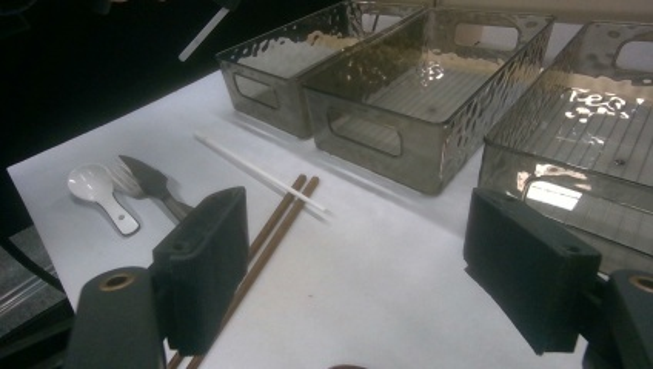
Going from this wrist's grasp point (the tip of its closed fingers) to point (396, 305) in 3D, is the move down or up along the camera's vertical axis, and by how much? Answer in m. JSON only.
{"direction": "down", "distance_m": 0.075}

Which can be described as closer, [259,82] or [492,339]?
[492,339]

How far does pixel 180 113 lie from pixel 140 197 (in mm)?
181

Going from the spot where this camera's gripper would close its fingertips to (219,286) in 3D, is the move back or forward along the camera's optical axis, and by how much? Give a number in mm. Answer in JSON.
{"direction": "back", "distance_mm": 37}

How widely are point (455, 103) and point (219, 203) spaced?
0.380m

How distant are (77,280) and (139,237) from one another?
57 mm

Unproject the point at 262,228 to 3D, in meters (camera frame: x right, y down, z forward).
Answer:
(-0.056, 0.038, 0.295)

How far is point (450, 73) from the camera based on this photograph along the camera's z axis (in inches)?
18.18

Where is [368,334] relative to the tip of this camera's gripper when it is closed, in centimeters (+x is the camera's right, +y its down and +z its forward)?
(1.9, 9.0, 10.3)

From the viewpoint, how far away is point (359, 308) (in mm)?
230

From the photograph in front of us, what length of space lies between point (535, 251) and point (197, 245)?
0.070m

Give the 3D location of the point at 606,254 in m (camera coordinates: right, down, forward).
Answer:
(0.175, 0.044, 0.208)

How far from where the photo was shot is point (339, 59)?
14.16 inches

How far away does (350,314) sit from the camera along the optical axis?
0.747 ft

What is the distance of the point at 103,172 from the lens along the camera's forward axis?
0.361 meters

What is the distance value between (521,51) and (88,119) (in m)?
0.902

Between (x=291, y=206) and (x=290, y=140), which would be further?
(x=290, y=140)

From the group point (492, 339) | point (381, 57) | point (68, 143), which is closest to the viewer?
point (492, 339)

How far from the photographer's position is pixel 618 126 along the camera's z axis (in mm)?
330

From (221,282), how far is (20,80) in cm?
94.7

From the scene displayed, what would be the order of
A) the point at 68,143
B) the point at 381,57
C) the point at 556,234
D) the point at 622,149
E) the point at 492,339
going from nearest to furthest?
the point at 556,234, the point at 492,339, the point at 622,149, the point at 381,57, the point at 68,143

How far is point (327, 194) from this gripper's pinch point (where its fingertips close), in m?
0.206

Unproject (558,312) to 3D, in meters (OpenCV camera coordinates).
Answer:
(0.047, 0.026, 0.067)

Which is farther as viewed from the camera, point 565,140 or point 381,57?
point 381,57

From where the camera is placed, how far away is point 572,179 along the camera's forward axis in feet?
0.639

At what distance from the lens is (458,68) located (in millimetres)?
466

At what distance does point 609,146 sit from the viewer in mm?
310
